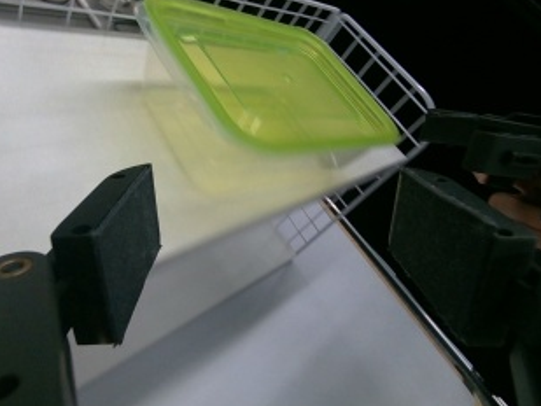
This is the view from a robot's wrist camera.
**Question:** I want to know how far the point at <140, 322> is from the camera.
A) 222 millimeters
B) 332 millimeters
**Answer:** B

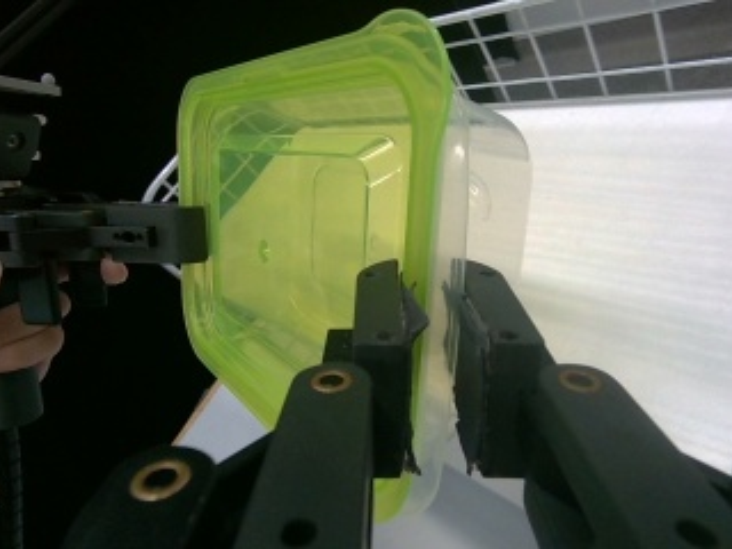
**Question:** I want to know how far the point at <685, 229> is from the camera.
A) 350 millimeters
B) 219 millimeters
**Answer:** A

